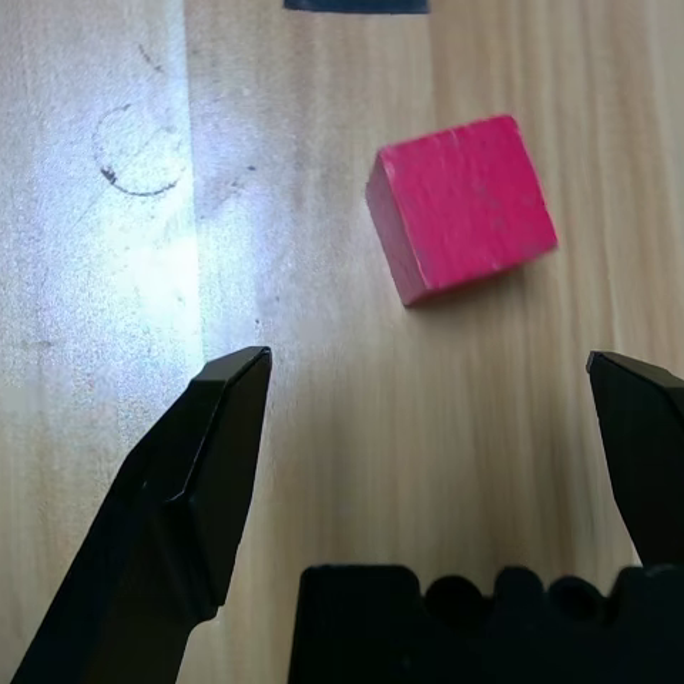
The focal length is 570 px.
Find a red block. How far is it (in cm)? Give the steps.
Location: (455, 195)
Opposite edges: (433, 135), (482, 277)
Apparent size = sqrt((482 - 433)**2 + (277 - 135)**2) = 150 px
True size ~ 4.0 cm
Depth = focal length * true size / apparent size = 570 * 4.0 / 150 = 15.2 cm
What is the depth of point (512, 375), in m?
0.186
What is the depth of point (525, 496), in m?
0.183
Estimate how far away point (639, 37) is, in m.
0.201
